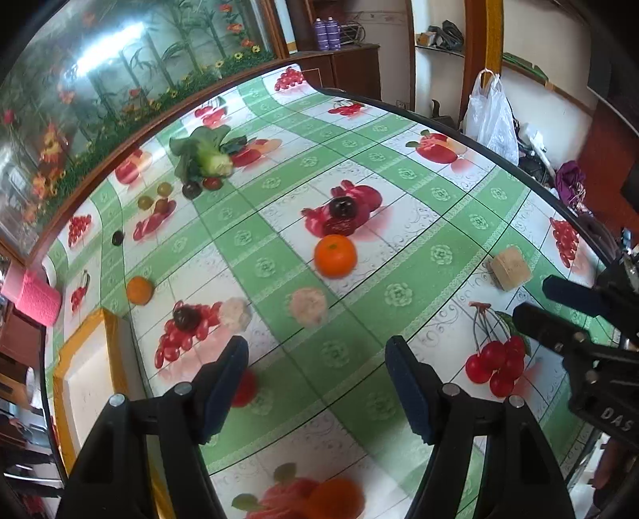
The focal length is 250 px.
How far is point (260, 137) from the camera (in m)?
0.364
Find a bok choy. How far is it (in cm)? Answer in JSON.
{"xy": [203, 156], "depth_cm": 29.4}
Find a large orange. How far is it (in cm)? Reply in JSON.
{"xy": [335, 255], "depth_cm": 18.6}
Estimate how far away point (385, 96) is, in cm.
128.8
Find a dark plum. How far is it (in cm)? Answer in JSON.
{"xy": [343, 207], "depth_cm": 22.0}
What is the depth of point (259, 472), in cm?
13.3
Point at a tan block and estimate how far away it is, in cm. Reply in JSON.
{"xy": [509, 266], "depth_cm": 15.1}
